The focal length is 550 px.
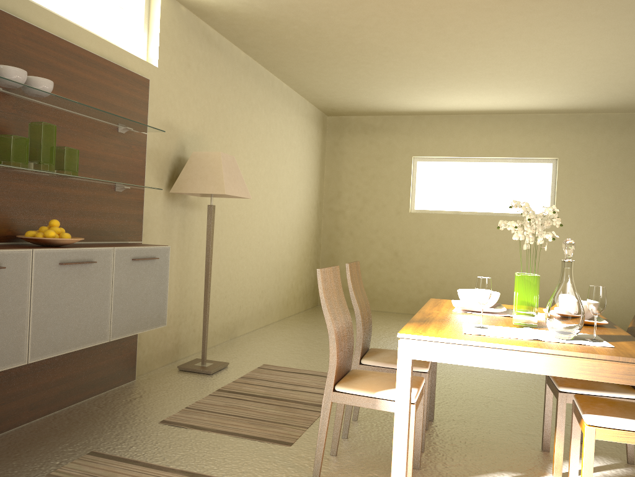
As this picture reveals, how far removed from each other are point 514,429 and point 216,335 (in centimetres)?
299

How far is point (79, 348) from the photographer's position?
3.05 m

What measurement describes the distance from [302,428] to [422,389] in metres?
0.91

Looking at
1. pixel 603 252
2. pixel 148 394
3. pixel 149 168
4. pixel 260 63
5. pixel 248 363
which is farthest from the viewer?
pixel 603 252

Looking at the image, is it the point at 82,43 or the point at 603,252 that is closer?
the point at 82,43

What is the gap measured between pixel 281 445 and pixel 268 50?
3.99 m

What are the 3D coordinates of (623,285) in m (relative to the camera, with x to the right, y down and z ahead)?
(4.14, 0.63, 7.45)

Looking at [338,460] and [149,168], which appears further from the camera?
[149,168]

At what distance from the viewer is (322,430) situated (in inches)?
104

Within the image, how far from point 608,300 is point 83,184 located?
687cm

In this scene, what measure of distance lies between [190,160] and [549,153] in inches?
214

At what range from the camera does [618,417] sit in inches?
91.5

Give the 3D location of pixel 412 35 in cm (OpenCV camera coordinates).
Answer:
(86, -183, 495)

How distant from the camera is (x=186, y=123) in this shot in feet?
15.4

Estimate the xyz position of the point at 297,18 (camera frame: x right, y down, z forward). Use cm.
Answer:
(-17, -188, 470)

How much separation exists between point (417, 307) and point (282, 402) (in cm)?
481

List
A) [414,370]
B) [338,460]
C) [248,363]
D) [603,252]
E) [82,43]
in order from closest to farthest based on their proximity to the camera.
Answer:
[338,460], [414,370], [82,43], [248,363], [603,252]

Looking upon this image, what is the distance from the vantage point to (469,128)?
8038 mm

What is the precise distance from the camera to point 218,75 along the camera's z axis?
520cm

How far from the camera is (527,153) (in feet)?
25.6

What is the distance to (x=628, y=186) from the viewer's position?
743 centimetres

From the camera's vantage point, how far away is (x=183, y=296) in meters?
4.82

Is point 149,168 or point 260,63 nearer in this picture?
point 149,168
